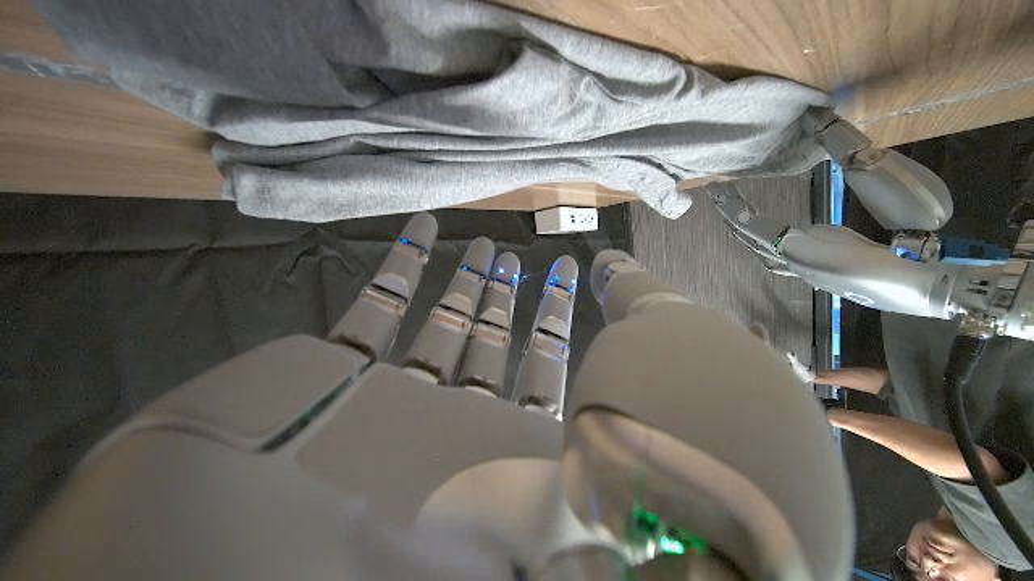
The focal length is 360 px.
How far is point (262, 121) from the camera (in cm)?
20.6
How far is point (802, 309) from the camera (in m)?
1.58
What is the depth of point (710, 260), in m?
1.70
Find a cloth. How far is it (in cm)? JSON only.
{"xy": [390, 105], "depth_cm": 19.8}
